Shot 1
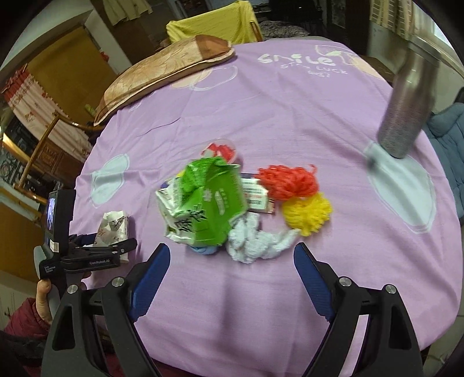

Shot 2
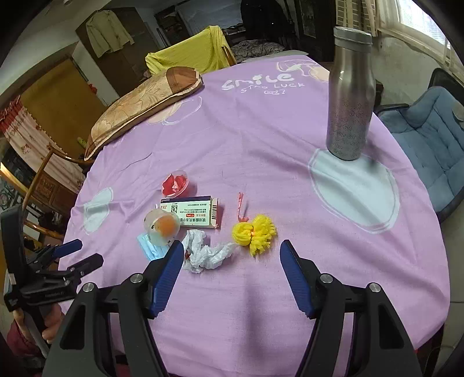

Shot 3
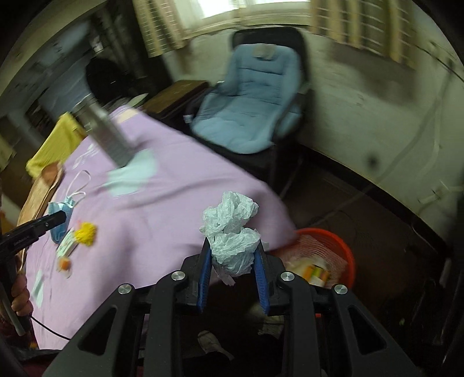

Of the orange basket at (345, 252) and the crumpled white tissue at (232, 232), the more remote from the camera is the orange basket.
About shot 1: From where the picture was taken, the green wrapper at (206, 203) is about 16.3 cm away.
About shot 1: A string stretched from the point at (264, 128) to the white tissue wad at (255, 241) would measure 19.6 cm.
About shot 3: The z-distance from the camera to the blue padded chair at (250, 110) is 85.0 cm.
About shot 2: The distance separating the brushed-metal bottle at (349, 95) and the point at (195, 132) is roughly 34.4 cm.
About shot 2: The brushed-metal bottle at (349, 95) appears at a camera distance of 16.5 cm.
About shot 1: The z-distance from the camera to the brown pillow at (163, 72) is 46.2 cm.
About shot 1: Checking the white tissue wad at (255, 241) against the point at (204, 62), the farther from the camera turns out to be the point at (204, 62).
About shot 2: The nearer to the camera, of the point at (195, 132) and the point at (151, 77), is the point at (195, 132).
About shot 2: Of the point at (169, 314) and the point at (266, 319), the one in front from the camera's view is the point at (266, 319).
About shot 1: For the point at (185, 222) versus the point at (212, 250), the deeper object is the point at (212, 250).
